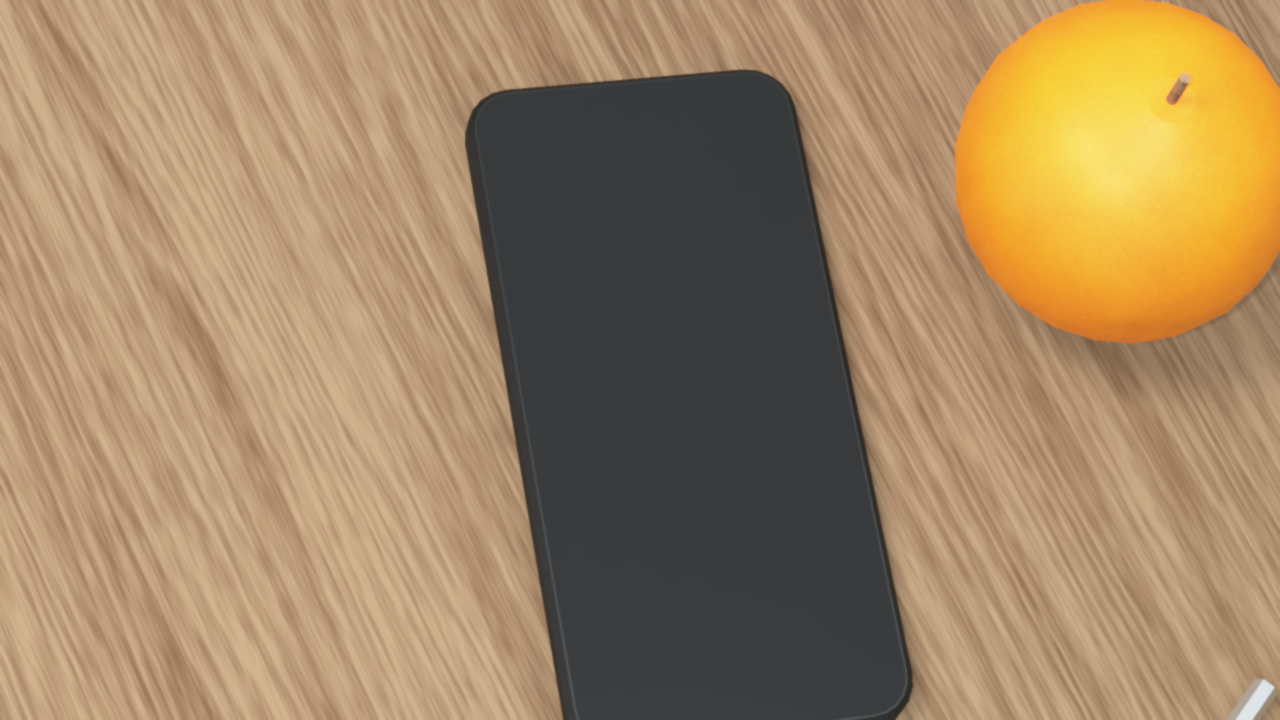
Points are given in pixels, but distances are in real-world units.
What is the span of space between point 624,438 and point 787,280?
5.4 centimetres

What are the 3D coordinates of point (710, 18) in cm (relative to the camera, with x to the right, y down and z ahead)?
(1.6, -7.9, 86.5)

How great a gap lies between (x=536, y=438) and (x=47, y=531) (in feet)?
0.35

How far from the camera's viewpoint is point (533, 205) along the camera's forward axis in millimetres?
830

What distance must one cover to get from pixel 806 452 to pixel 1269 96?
0.414 ft

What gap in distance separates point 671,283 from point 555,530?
6.5 centimetres

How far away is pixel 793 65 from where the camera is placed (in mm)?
864

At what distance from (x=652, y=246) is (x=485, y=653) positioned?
0.330 ft

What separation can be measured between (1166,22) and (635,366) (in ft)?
0.45

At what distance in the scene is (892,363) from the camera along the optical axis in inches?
32.99

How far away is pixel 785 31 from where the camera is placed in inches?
34.12

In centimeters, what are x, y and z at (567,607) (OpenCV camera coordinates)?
(-1.5, 5.3, 79.5)

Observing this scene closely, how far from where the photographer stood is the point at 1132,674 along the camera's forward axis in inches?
32.20

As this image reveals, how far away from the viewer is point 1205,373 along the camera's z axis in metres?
0.85

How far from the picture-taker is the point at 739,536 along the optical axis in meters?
0.81

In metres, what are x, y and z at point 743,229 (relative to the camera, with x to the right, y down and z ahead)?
(0.023, -0.029, 0.836)

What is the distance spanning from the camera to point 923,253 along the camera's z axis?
0.85 m

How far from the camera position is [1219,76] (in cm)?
80.0
